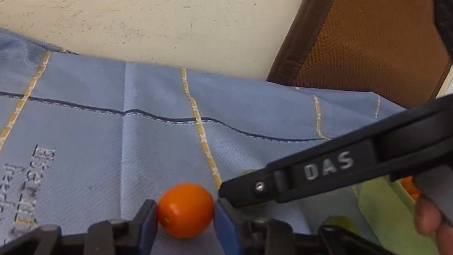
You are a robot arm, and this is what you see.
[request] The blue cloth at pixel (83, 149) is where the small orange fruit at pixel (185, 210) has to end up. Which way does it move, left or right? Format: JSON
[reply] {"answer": "left"}
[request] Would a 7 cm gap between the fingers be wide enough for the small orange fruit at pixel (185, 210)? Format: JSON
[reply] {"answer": true}
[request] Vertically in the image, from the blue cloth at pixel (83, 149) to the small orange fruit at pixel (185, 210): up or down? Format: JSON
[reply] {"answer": "down"}
